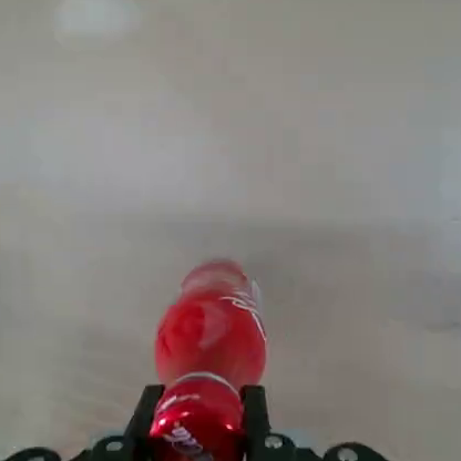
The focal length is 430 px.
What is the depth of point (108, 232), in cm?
57.7
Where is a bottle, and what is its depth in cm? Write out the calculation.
Pixel: (211, 342)
Endpoints: (157, 371), (259, 377)
Apparent size = sqrt((259 - 157)^2 + (377 - 371)^2) = 102 px
Actual size: about 4.0 cm
Distance from the camera = focal length * actual size / apparent size = 430 * 4.0 / 102 = 16.9 cm
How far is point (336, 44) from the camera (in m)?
0.44
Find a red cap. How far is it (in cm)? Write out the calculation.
Pixel: (196, 429)
Endpoints: (151, 431), (242, 431)
Apparent size = 242 - 151 = 91 px
Actual size: about 2.5 cm
Distance from the camera = focal length * actual size / apparent size = 430 * 2.5 / 91 = 11.8 cm
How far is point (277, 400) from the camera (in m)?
0.51
